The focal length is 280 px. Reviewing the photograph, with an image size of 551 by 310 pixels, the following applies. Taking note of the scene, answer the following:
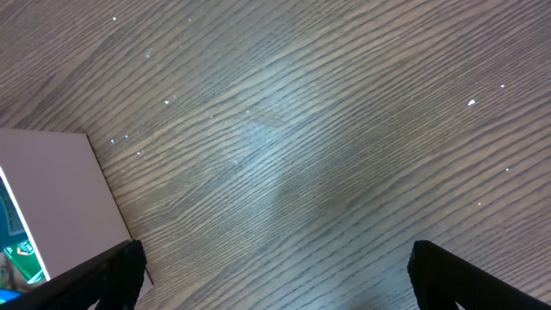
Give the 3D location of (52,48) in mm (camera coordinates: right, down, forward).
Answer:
(-250, -120, 314)

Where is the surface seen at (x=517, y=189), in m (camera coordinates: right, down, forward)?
(0.237, 0.034, 0.267)

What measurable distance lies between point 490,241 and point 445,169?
8.3 centimetres

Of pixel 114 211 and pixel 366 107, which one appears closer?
pixel 366 107

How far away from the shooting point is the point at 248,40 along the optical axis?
291mm

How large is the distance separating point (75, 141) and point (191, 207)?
0.460ft

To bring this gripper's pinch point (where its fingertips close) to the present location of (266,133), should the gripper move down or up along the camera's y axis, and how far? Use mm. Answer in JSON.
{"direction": "up", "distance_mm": 56}

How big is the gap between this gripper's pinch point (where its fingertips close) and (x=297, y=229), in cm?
20.1

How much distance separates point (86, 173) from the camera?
0.288m

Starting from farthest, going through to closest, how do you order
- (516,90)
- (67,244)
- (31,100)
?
(31,100), (516,90), (67,244)

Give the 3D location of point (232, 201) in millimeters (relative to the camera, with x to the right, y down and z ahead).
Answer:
(-42, 50, 296)

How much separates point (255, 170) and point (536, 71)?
0.287 metres

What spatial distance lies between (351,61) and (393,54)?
42mm

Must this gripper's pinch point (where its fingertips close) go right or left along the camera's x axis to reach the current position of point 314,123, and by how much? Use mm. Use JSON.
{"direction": "right", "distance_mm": 43}

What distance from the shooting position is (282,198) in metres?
0.291

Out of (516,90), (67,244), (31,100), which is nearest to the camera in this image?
(67,244)

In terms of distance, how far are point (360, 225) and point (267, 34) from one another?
0.218m

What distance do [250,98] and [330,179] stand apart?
0.383 ft

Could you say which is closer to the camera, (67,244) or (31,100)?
(67,244)

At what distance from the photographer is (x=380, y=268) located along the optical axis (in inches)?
11.10

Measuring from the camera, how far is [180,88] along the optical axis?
0.300 meters

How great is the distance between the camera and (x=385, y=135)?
279mm

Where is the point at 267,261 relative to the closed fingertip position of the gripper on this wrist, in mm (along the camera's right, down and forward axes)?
(-6, 78, 199)

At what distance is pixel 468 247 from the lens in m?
0.273

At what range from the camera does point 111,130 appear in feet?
1.013

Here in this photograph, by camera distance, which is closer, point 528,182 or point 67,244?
point 67,244

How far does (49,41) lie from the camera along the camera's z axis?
31.5 cm
